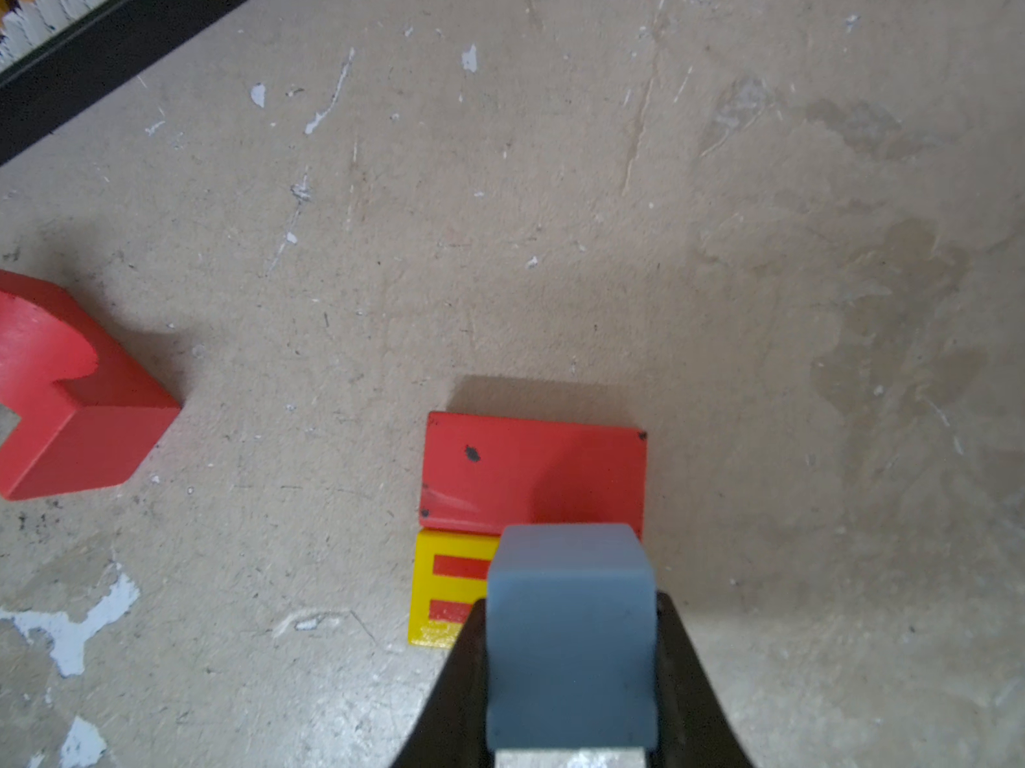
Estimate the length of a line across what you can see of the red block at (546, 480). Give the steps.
Physical size: about 5.9 cm
Edge pixels: (423, 470), (644, 488)
Size in the image = sqrt((644 - 423)^2 + (488 - 470)^2) = 222 px
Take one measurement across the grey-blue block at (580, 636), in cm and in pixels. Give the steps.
Physical size: about 3.0 cm
Edge pixels: (486, 637), (655, 636)
Size in the image = sqrt((655 - 486)^2 + (637 - 636)^2) = 169 px
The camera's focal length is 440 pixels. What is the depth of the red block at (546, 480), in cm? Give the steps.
Distance = focal length * physical size / size in the image = 440 * 5.9 / 222 = 11.7 cm
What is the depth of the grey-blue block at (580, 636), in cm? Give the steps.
Distance = focal length * physical size / size in the image = 440 * 3.0 / 169 = 7.8 cm
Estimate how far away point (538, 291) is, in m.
0.135
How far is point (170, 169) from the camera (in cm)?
14.6
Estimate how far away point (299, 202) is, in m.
0.142
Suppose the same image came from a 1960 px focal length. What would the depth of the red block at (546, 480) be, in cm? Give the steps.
Distance = focal length * physical size / size in the image = 1960 * 5.9 / 222 = 52.1 cm
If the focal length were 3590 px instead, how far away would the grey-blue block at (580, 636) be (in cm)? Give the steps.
Distance = focal length * physical size / size in the image = 3590 * 3.0 / 169 = 63.7 cm
